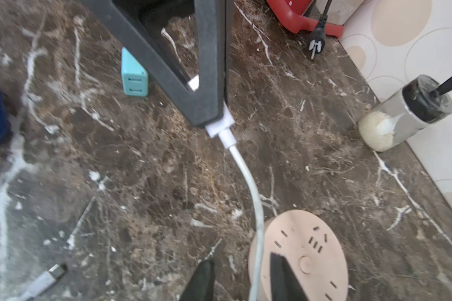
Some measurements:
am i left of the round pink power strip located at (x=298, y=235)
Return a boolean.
True
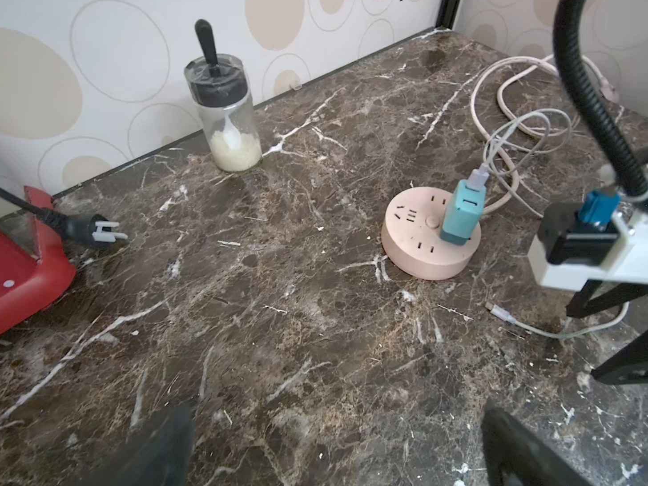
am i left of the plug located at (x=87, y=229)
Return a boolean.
False
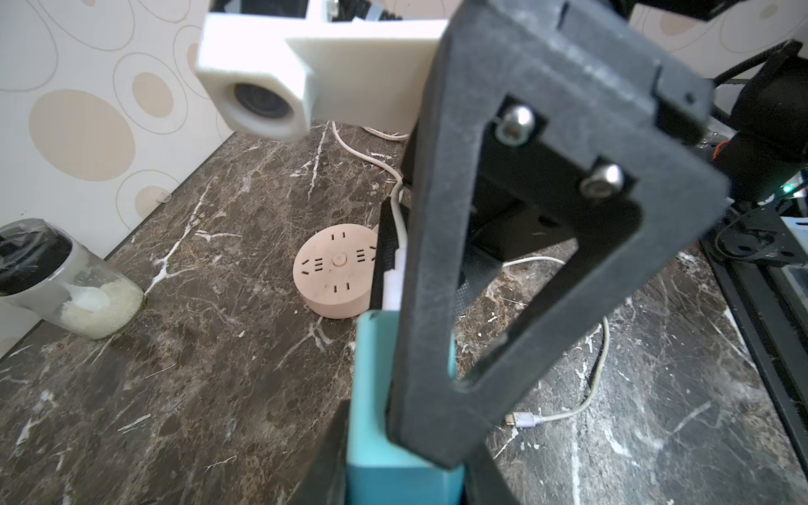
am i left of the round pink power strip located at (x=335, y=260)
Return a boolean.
False
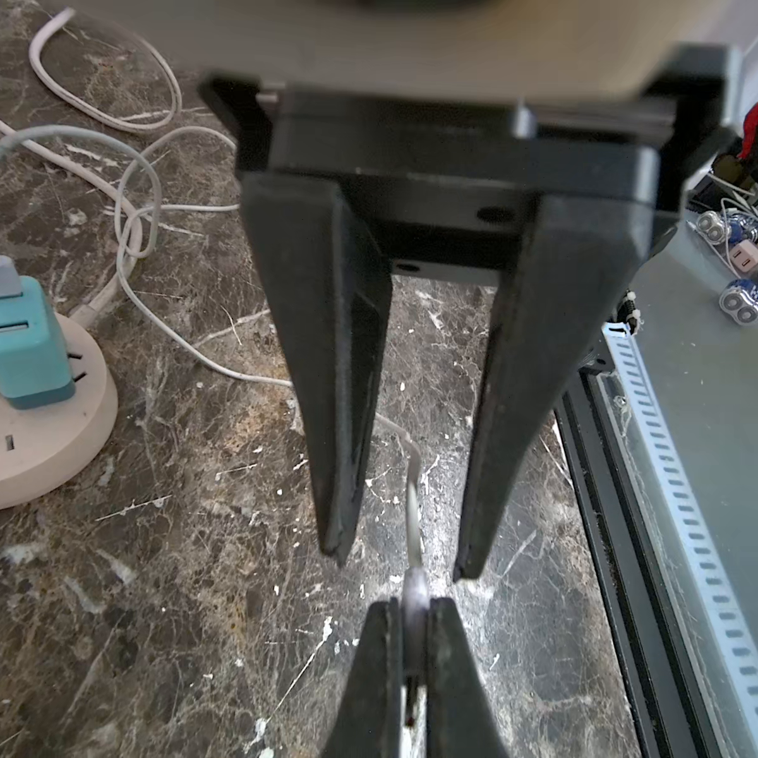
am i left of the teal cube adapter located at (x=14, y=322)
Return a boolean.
False
